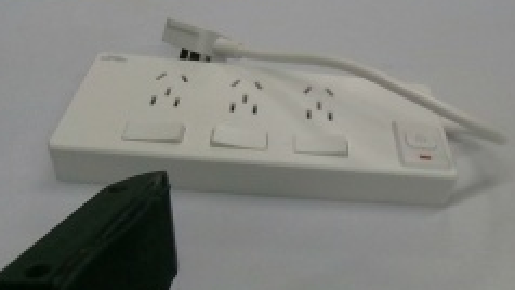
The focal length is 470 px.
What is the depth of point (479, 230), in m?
0.266
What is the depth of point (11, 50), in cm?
31.6
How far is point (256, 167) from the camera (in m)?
0.245
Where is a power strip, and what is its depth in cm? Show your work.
Location: (247, 128)
Endpoints: (63, 115), (447, 144)
Apparent size = √((447 - 63)² + (144 - 115)²) = 385 px
Real size ≈ 21.1 cm
Distance from the camera = focal length · real size / apparent size = 470 · 21.1 / 385 = 25.8 cm
